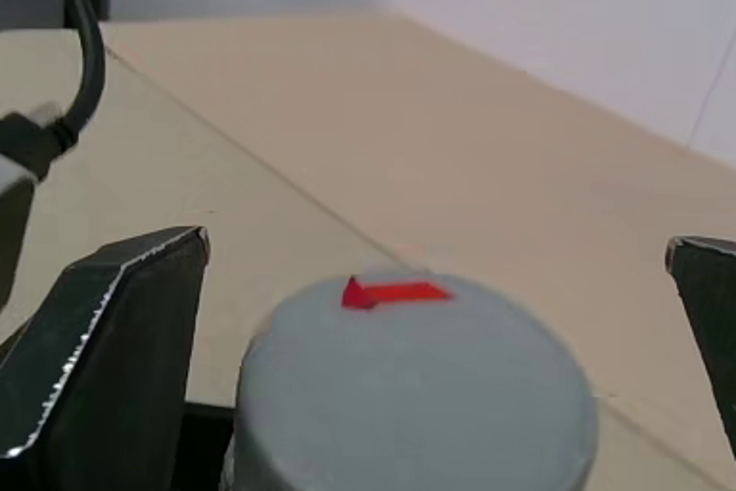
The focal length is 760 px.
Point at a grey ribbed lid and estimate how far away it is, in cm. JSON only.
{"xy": [414, 432], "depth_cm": 8.8}
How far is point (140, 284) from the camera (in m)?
0.077
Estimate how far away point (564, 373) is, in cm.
10.0
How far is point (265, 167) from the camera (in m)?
0.507
